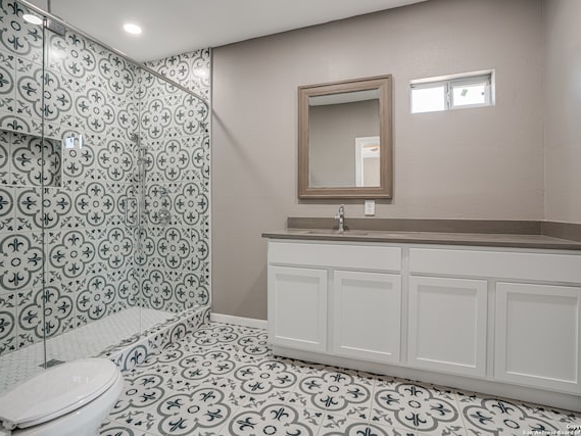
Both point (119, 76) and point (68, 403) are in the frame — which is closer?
point (68, 403)

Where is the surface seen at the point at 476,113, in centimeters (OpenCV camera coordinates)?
(128, -72, 223)

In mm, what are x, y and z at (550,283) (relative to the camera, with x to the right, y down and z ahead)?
(1363, 343, 1695)

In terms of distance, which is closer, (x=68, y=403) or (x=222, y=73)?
(x=68, y=403)

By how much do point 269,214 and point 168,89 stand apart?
1.54 meters

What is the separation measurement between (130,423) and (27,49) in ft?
8.27

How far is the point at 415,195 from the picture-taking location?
2.38 metres

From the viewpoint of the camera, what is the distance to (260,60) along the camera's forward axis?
2.77m

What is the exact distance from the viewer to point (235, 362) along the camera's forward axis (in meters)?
2.18

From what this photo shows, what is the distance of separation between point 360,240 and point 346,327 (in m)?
0.57

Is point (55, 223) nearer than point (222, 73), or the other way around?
point (55, 223)

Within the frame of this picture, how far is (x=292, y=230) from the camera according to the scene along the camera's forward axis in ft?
8.50

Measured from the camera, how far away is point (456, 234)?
220 cm

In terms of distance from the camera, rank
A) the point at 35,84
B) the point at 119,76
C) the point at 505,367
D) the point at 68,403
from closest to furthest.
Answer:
the point at 68,403
the point at 505,367
the point at 35,84
the point at 119,76

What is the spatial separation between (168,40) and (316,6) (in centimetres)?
132

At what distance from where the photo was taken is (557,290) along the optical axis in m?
1.68

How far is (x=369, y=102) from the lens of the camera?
2473 millimetres

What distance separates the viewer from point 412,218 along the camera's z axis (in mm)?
2383

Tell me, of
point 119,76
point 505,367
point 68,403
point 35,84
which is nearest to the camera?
point 68,403

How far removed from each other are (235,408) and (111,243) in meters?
1.94

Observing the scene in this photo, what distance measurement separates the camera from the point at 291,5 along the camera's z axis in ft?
7.62

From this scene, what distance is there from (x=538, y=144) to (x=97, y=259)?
137 inches

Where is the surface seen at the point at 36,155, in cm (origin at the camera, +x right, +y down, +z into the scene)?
(-187, -46, 228)
